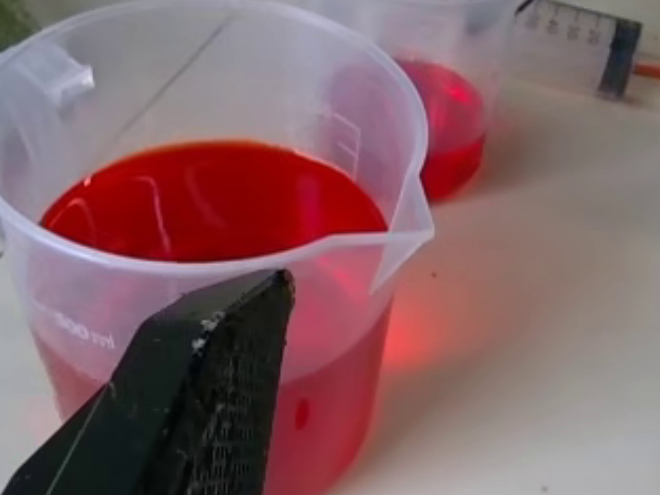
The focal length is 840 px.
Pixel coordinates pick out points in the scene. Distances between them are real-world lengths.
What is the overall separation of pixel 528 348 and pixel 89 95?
0.15 metres

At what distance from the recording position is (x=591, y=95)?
14.89 inches

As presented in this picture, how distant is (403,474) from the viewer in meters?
0.24

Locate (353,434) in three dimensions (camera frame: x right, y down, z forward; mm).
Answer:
(7, 51, 229)

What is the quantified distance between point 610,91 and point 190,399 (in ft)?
1.10

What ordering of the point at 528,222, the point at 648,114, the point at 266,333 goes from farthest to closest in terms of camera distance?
1. the point at 648,114
2. the point at 528,222
3. the point at 266,333

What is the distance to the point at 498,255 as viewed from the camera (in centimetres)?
30.2

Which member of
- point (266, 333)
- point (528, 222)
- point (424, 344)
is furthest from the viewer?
point (528, 222)

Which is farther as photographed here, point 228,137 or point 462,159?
point 462,159

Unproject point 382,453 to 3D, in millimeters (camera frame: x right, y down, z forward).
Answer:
(15, 60, 243)

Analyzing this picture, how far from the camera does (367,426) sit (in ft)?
0.80

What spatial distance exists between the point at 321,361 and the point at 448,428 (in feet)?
0.25

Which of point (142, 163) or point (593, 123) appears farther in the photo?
point (593, 123)

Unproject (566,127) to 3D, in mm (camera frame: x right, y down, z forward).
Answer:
(104, -53, 360)

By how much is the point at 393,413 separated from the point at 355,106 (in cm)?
9.4

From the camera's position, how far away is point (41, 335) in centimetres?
18.8

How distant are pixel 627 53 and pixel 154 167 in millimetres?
225

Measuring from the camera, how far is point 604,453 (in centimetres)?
24.3

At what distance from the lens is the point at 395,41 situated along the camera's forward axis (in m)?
0.28

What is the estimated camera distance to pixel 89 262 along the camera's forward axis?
6.13 inches

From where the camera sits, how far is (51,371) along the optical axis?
0.650 feet

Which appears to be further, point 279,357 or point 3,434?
point 3,434

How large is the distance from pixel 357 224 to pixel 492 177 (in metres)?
0.12
